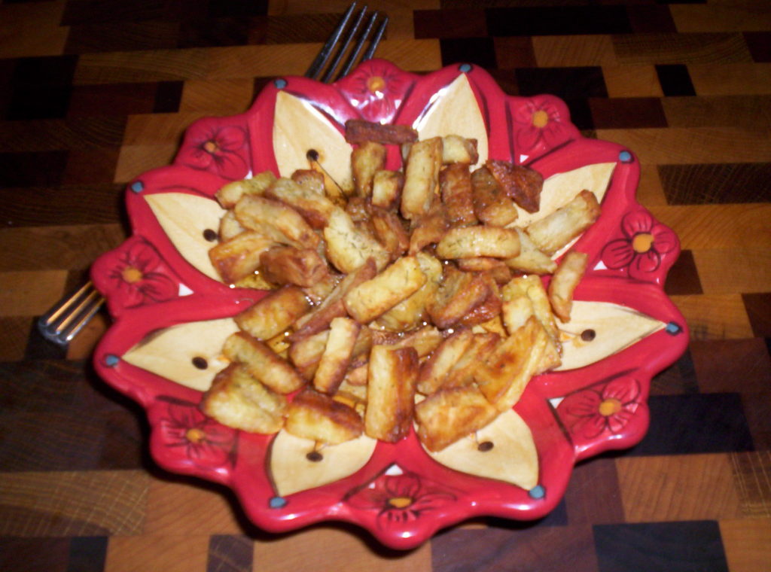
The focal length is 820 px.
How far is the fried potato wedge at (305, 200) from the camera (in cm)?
33.6
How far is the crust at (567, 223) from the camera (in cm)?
32.4
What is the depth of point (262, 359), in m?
0.29
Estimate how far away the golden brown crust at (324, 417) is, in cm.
28.0
